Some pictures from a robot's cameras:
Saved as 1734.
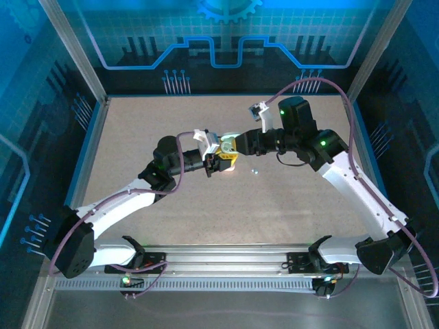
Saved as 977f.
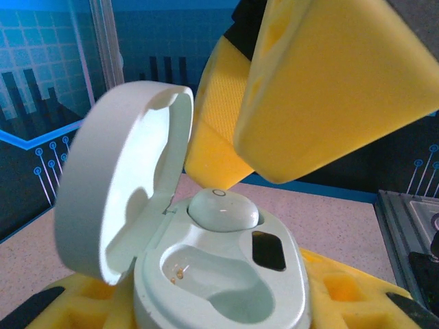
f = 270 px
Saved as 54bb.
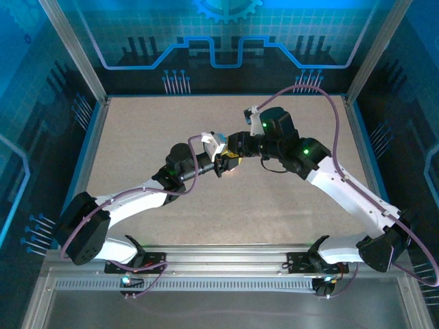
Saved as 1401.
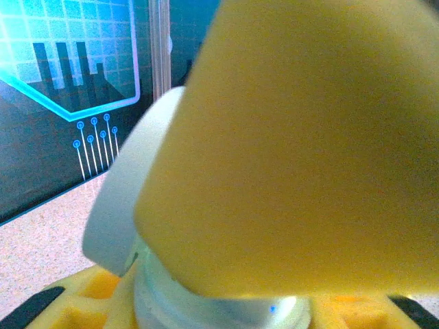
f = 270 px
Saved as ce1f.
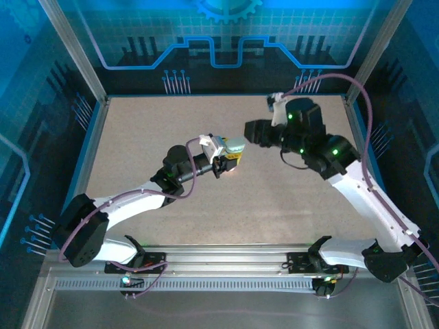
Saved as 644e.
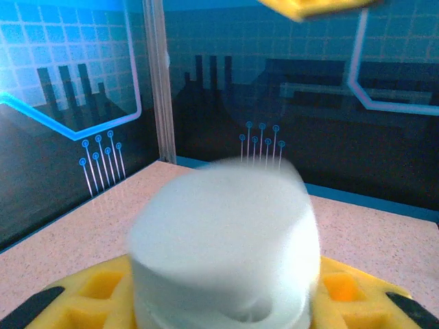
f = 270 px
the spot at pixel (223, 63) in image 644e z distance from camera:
674 mm.
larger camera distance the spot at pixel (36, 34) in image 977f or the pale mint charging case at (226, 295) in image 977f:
The spot at pixel (36, 34) in image 977f.
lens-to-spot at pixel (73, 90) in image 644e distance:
564 mm.
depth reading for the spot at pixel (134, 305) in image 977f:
60 mm.
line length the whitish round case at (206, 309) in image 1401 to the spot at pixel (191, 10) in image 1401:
737 mm.
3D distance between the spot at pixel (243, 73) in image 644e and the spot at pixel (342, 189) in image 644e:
376 mm.
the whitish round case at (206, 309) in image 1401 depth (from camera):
50 mm.
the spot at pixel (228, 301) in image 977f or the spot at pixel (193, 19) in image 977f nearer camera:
The spot at pixel (228, 301) in image 977f.
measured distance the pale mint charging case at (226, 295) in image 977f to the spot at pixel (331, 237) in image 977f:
509 mm.
